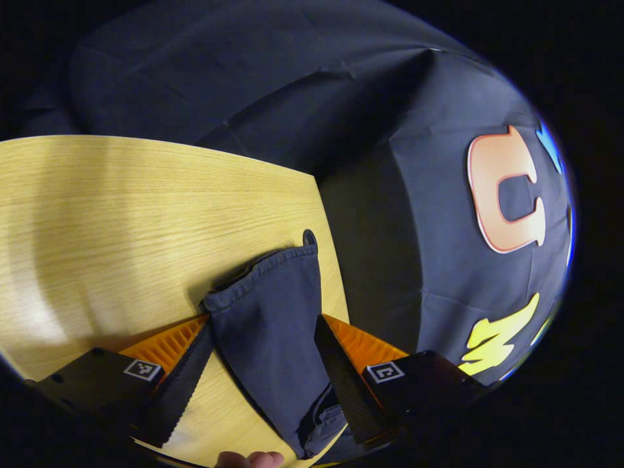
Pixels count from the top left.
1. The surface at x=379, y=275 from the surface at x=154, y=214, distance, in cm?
40
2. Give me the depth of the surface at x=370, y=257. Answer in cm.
41
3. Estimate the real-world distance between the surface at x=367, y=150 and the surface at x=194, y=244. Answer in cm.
36
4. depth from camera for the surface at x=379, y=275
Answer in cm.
41
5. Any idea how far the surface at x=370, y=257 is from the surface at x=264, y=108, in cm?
44
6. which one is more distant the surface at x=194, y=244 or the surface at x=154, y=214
surface at x=194, y=244
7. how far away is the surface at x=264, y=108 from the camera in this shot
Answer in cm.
39
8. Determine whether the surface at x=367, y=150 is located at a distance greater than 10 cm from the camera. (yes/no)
yes
